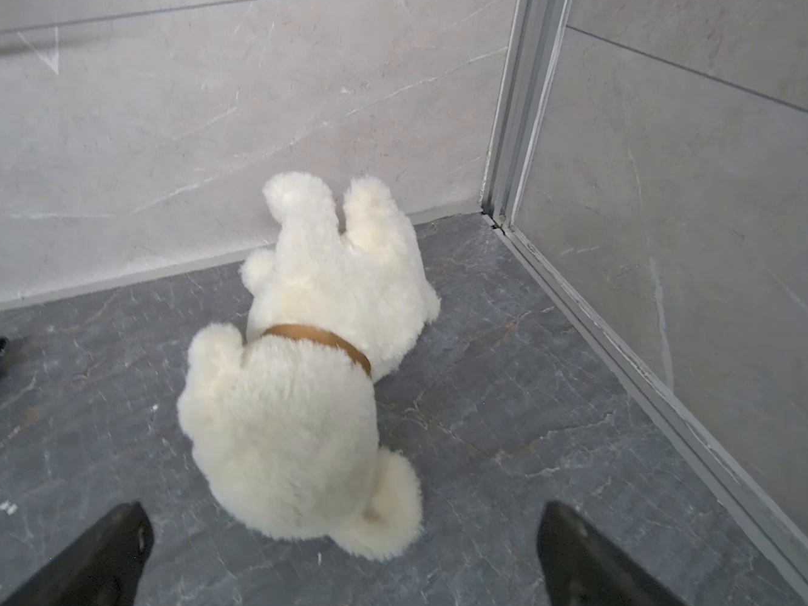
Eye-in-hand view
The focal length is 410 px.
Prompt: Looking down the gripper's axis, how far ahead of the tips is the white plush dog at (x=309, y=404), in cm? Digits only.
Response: 10.8

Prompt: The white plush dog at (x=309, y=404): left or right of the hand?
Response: left

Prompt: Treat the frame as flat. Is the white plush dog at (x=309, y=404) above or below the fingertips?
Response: above

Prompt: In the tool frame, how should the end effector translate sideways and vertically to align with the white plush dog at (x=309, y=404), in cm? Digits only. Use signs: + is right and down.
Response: -2.2, 6.2

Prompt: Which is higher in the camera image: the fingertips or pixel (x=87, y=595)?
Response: the fingertips

